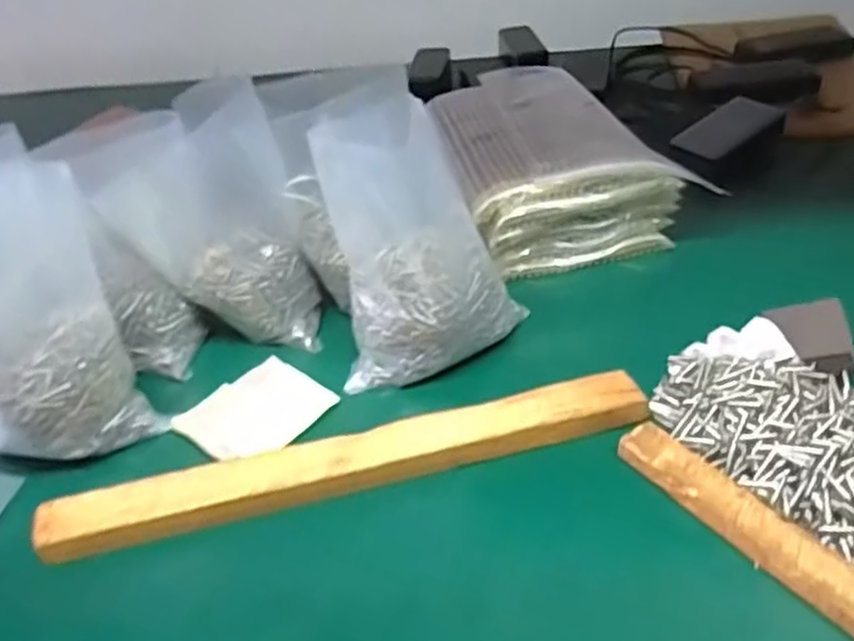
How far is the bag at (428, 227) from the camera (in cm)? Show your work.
Edge pixels: (360, 110), (443, 368)
Actual size ≈ 23.1 cm
Apparent size = sqrt((443 - 360)^2 + (368 - 110)^2) = 271 px
Focal length ≈ 730 px
Depth = focal length * actual size / apparent size = 730 * 23.1 / 271 = 62.2 cm
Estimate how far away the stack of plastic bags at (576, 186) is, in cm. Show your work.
Edge pixels: (504, 277), (716, 186)
Actual size ≈ 25.5 cm
Apparent size = sqrt((716 - 504)^2 + (277 - 186)^2) = 231 px
Depth = focal length * actual size / apparent size = 730 * 25.5 / 231 = 80.6 cm
